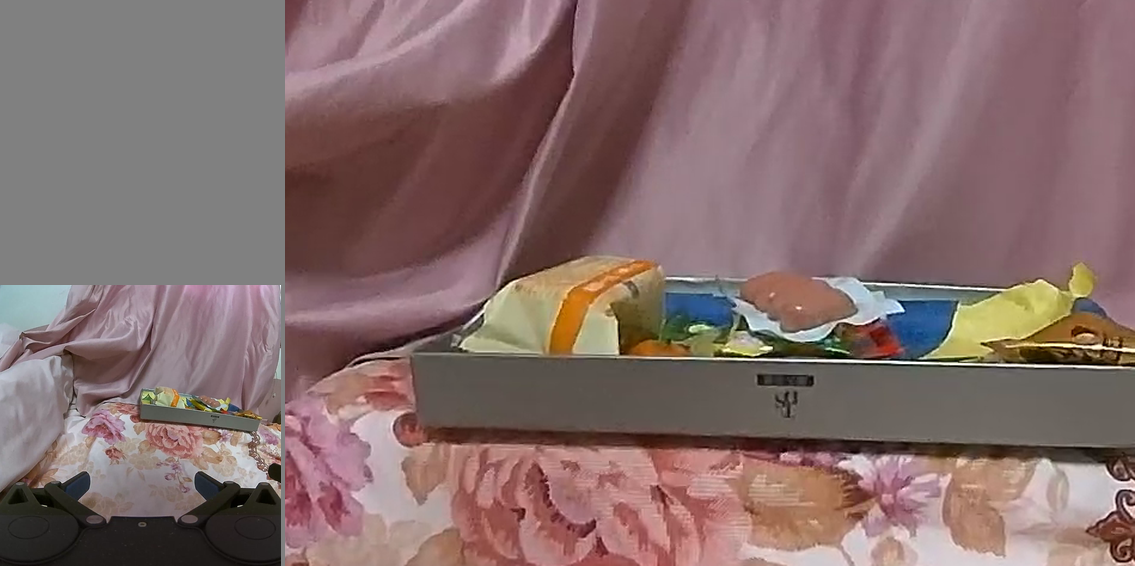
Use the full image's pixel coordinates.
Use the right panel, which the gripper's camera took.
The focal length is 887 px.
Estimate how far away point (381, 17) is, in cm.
55.5
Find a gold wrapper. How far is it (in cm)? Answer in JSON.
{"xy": [1081, 336], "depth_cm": 36.5}
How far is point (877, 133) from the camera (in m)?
0.627
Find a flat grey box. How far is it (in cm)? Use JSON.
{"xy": [789, 401], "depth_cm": 37.6}
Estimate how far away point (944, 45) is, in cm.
59.8
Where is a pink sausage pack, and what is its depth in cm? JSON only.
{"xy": [794, 299], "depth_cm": 39.4}
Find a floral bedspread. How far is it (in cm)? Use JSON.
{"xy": [807, 538], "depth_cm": 38.9}
